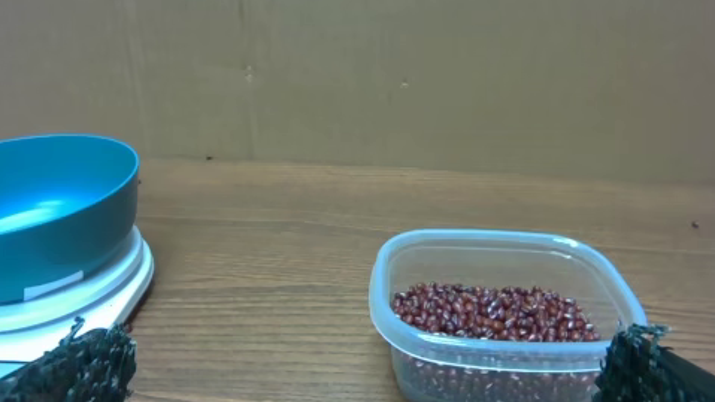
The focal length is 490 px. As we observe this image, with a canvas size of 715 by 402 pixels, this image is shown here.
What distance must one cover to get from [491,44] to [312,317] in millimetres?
368

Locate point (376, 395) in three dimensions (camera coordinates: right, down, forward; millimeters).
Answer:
(13, 124, 314)

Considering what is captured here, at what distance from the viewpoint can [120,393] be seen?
0.095 meters

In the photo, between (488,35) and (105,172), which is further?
(488,35)

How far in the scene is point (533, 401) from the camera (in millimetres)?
278

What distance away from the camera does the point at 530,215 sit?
522 mm

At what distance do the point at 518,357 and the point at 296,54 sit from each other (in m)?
0.439

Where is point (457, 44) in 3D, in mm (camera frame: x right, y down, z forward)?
(115, -180, 548)

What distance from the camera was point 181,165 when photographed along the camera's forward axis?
62.7 cm

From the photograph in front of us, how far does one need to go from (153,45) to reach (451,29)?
0.356 meters

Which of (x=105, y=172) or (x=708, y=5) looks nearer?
(x=105, y=172)

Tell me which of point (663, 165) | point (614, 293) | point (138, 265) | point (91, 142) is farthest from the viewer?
point (663, 165)

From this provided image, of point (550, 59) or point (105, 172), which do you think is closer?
point (105, 172)

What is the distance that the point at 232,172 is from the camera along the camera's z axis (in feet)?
2.003

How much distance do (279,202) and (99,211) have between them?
0.230 metres

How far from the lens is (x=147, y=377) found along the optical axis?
0.326 meters

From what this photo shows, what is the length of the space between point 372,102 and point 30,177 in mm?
357

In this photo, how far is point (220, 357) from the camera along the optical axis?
342 millimetres

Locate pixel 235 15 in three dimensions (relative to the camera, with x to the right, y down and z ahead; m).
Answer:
(-0.142, -0.215, 0.558)

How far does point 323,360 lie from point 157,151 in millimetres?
429

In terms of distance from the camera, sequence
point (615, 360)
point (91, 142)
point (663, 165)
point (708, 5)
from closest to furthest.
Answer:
point (615, 360) < point (91, 142) < point (708, 5) < point (663, 165)

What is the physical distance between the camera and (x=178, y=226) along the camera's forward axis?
1.624 feet

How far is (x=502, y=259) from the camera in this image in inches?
13.72
